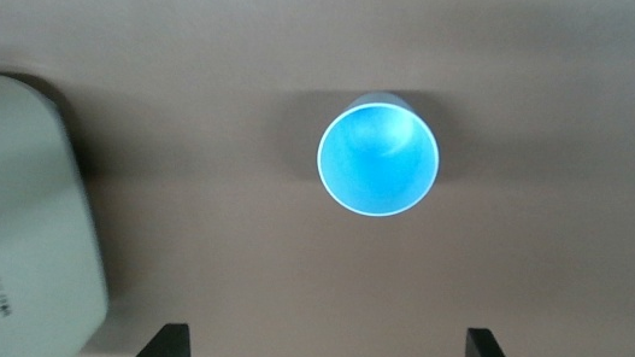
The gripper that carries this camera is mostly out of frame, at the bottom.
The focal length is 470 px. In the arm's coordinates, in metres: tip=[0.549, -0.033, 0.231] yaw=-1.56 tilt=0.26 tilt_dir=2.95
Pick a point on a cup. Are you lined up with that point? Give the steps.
Cup: at (380, 153)
Going straight down, the gripper lands at: (358, 162)
Gap right in the image ≈ 0.017 m
Gap up in the image ≈ 0.002 m
Image right, in the arm's axes = (cos(yaw), sin(yaw)) = (cos(-1.56), sin(-1.56)) = (0.011, -1.000)
Image up, in the arm's axes = (-sin(yaw), cos(yaw)) = (1.000, 0.011)
Move = gap right × image right + gap up × image up = 0.017 × (0.011, -1.000) + 0.002 × (1.000, 0.011) = (0.002, -0.017) m
New position = tip + move = (0.549, -0.033) + (0.002, -0.017) = (0.551, -0.050) m
Distance to move = √(0.002² + (-0.017)²) = 0.017 m
Lined up (within 0.02 m)? 0.017 < 0.02, so yes
